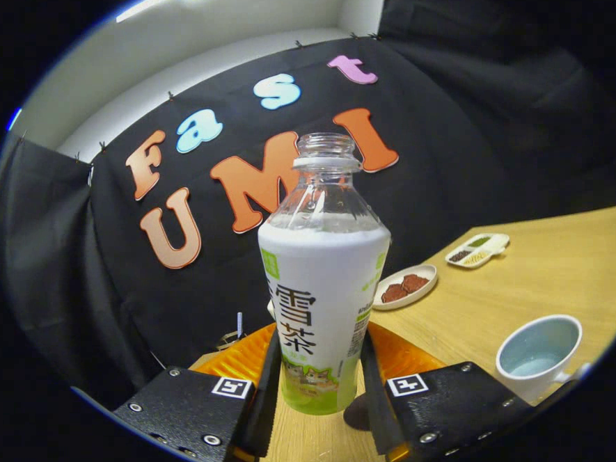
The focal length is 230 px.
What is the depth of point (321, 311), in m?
0.089
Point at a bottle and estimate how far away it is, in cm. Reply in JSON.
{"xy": [321, 296], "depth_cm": 8.6}
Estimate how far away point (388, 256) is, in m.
0.722
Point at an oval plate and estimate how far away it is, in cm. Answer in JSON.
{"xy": [405, 287], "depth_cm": 52.0}
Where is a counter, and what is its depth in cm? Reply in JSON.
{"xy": [495, 302], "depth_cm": 28.0}
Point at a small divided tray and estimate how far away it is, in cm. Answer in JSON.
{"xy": [477, 250], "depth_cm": 49.9}
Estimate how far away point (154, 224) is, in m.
0.745
